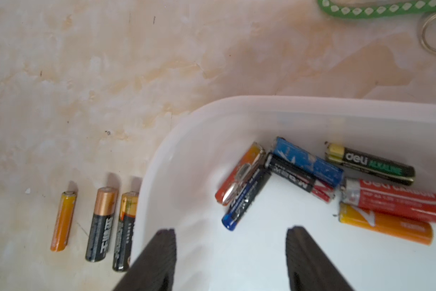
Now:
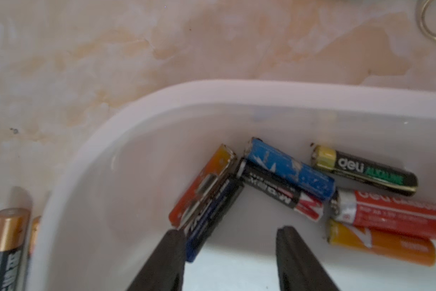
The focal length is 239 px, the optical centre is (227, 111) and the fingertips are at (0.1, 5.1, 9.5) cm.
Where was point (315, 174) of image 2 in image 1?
[327, 165]
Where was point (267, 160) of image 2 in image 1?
[288, 154]
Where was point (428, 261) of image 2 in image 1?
[425, 240]
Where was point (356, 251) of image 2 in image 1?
[362, 228]
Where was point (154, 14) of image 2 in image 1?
[203, 45]
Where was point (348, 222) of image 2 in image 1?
[354, 204]
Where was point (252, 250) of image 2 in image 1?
[276, 224]
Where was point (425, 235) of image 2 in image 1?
[421, 217]
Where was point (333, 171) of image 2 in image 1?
[342, 163]
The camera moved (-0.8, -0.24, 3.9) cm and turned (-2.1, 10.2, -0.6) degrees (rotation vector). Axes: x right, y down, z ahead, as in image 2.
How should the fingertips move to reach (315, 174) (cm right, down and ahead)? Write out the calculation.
Same point in image 1: (327, 165)
Lens distortion: small
Without the rotation = (327, 165) rotated by (2.1, -10.2, 0.6) degrees = (279, 154)
Disparity in x = 279 - 315 = -36 px
Pixels from centre = 279 - 227 = 52 px
Depth = (focal length × move right - pixels from centre × move ahead) / disparity = (239 × (-0.8) - 52 × 3.9) / (-36) = (-191.2 - 202.8) / (-36) = -394 / (-36) = 10.9 cm
Right of the camera ≈ 4.0 cm
Down from the camera ≈ 2.7 cm
From the fingertips = (right, down, depth) - fingertips = (4.0, 2.7, 10.9) - (0.1, 5.1, 9.5) = (3.9, -2.4, 1.4) cm
Is that point where the fingertips would close? no
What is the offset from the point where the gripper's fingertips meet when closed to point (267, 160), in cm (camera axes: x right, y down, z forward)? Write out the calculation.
Same point in image 1: (288, 154)
Lens distortion: small
Without the rotation = (288, 154) rotated by (2.1, -10.2, 0.6) degrees = (244, 144)
Disparity in x = 244 - 267 = -23 px
Pixels from centre = 244 - 227 = 17 px
Depth = (focal length × move right - pixels from centre × move ahead) / disparity = (239 × (-0.8) - 17 × 3.9) / (-23) = (-191.2 - 66.3) / (-23) = -257.5 / (-23) = 11.2 cm
Right of the camera ≈ 1.9 cm
Down from the camera ≈ 2.1 cm
From the fingertips = (right, down, depth) - fingertips = (1.9, 2.1, 11.2) - (0.1, 5.1, 9.5) = (1.8, -3.0, 1.7) cm
Is that point where the fingertips would close? no
